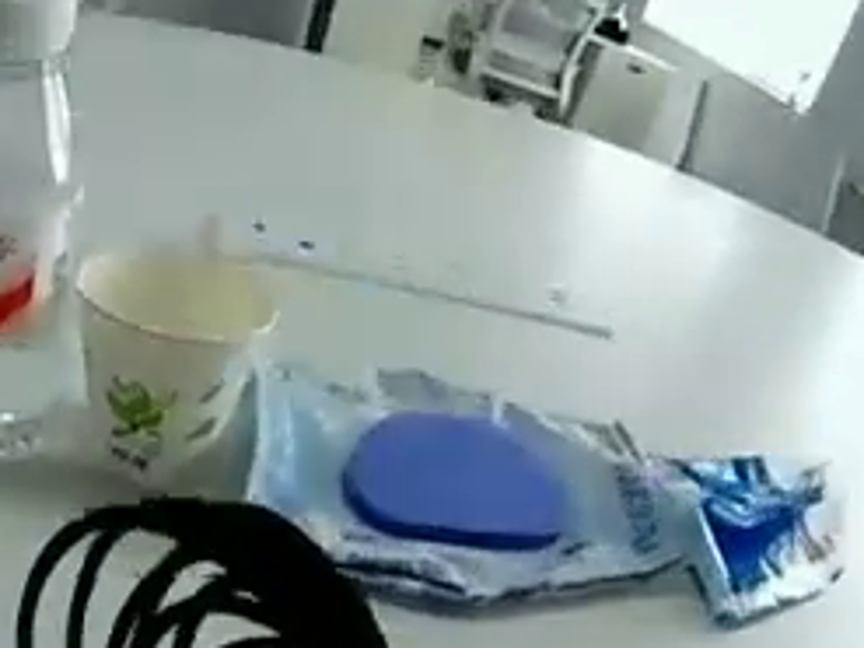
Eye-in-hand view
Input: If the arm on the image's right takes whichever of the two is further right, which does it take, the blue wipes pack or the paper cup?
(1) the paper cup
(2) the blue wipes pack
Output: (2) the blue wipes pack
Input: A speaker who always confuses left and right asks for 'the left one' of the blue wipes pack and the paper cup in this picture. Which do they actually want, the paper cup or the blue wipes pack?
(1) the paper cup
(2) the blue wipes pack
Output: (2) the blue wipes pack
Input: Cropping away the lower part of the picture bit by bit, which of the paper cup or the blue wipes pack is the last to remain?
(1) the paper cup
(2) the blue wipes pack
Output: (1) the paper cup
